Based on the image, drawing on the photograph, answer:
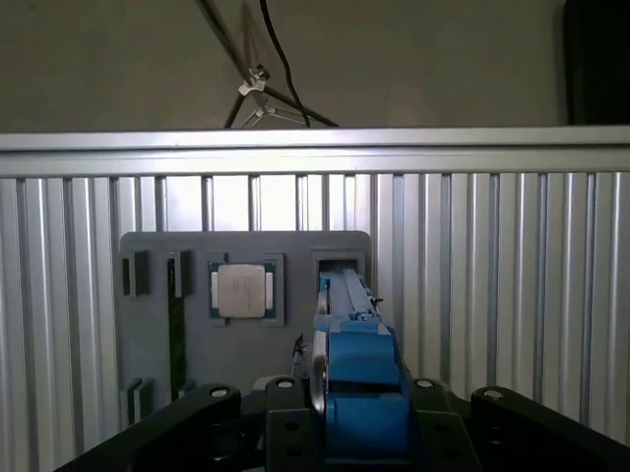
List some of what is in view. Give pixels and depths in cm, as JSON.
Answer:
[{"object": "silver chip", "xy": [238, 290], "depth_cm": 30.3}]

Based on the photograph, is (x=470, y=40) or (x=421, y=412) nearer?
(x=421, y=412)

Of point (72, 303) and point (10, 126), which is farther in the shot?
point (10, 126)

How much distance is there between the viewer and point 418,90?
43.20 inches

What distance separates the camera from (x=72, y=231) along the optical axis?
1.074ft

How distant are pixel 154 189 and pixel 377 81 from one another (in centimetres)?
93.1

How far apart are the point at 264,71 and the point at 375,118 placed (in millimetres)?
415

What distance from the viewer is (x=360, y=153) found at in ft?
1.049

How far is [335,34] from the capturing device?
3.600ft

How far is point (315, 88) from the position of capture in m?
1.101

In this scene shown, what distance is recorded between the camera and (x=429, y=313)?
32.4 cm

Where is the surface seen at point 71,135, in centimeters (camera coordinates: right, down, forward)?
(-20.5, -8.6, 31.9)

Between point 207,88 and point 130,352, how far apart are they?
971 millimetres

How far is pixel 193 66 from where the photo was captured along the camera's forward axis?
111.8 cm

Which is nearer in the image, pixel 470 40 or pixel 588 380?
pixel 588 380

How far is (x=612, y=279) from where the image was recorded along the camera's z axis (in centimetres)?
32.2

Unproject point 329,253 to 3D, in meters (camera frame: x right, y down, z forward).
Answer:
(0.009, 0.012, 0.297)

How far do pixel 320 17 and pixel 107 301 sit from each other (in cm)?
104.9
